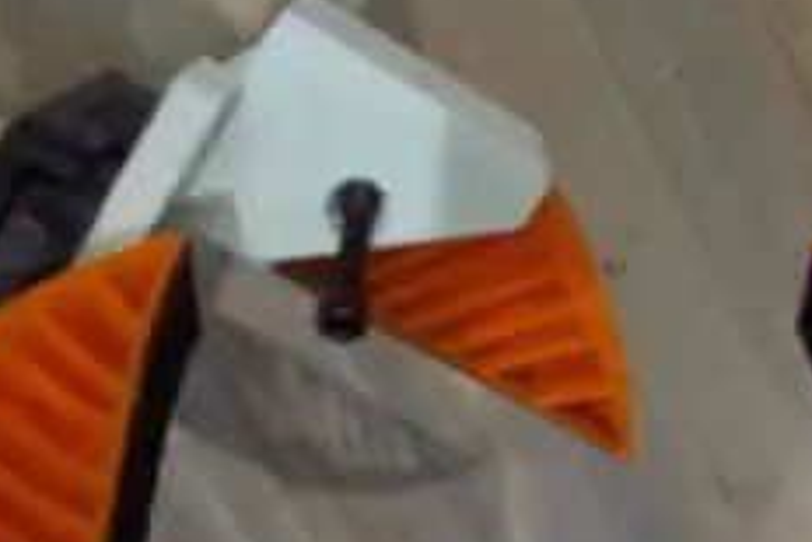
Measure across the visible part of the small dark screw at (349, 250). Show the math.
Real span ≈ 2.8 cm
Endpoints: (337, 341), (360, 178)
Span in pixels = √((360 - 337)² + (341 - 178)²) = 165 px
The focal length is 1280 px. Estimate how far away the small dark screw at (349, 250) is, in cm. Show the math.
Distance = focal length × real span / span in pixels = 1280 × 2.8 / 165 = 21.7 cm
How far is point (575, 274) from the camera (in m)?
0.23
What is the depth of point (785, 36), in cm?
37.3
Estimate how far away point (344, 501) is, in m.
0.43
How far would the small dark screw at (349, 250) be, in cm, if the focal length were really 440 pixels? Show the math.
Distance = focal length × real span / span in pixels = 440 × 2.8 / 165 = 7.5 cm
